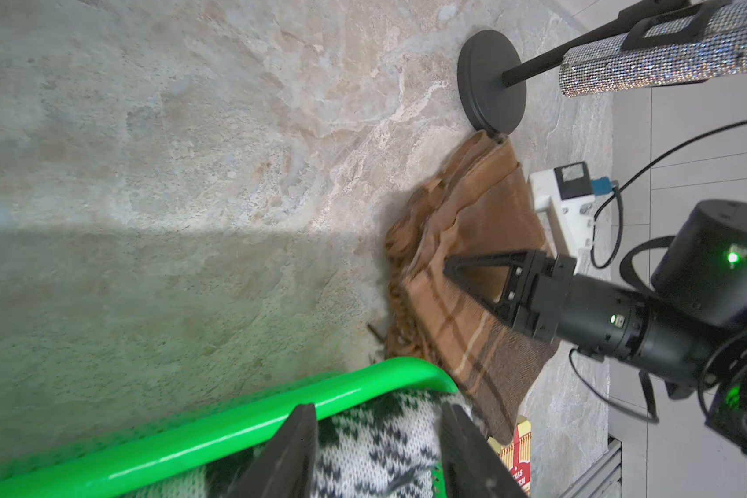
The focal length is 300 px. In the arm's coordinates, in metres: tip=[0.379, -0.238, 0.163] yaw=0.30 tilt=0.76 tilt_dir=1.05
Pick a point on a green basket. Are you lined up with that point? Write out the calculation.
Green basket: at (115, 463)
Spot straight below the gripper: (270, 318)
Error right in the image: about -0.073 m
Error up in the image: about -0.022 m
Image right, in the arm's axes = (cos(yaw), sin(yaw)) = (cos(0.30), sin(0.30)) = (0.955, 0.296)
Image up, in the arm's axes = (-sin(yaw), cos(yaw)) = (-0.296, 0.955)
Move = error right * image right + error up * image up = -0.073 * (0.955, 0.296) + (-0.022) * (-0.296, 0.955) = (-0.063, -0.043) m
Goal = tip + move = (0.379, -0.238) + (-0.063, -0.043) = (0.316, -0.281) m
Length of the move = sqrt((-0.063)^2 + (-0.043)^2) = 0.076 m
Lined up (within 0.02 m)? 0.076 >= 0.02, so no
